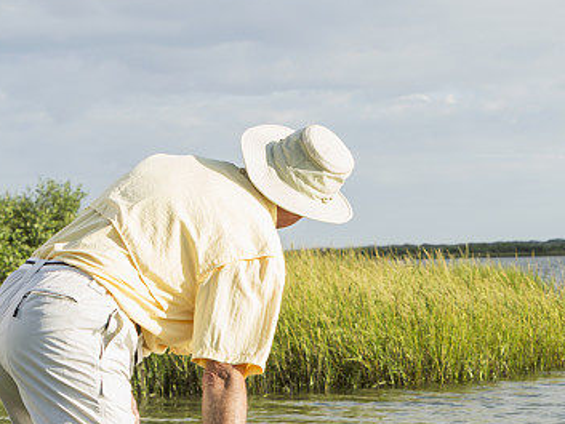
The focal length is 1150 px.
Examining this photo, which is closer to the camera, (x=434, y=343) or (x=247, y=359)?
(x=247, y=359)

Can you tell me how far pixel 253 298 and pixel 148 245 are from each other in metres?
0.40

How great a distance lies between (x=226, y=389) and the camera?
3649 mm

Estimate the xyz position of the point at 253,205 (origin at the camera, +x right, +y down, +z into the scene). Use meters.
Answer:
(-0.10, -0.02, 3.91)

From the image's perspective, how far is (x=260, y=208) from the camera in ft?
12.9

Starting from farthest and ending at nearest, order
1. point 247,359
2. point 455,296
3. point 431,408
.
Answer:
point 455,296 → point 431,408 → point 247,359

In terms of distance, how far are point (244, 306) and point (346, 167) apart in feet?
2.23

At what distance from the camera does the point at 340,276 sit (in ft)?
59.2

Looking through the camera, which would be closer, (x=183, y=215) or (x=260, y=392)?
(x=183, y=215)

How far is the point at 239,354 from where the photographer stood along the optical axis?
3663 millimetres

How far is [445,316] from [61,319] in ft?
46.5

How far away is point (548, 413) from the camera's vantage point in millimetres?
14073

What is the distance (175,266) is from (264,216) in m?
0.35

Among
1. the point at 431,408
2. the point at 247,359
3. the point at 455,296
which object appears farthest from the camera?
the point at 455,296

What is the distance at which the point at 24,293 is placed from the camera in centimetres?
383

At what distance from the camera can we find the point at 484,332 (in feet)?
58.1

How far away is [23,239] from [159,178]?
26073mm

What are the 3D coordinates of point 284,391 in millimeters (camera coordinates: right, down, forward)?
(22, 2644, 16849)

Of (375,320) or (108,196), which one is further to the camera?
(375,320)

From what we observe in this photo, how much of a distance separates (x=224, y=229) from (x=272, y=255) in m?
0.18

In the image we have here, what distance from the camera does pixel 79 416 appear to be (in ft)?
12.1

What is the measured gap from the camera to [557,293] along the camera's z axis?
1985 centimetres

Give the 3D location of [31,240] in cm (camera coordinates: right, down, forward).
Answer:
(-624, 74, 2931)
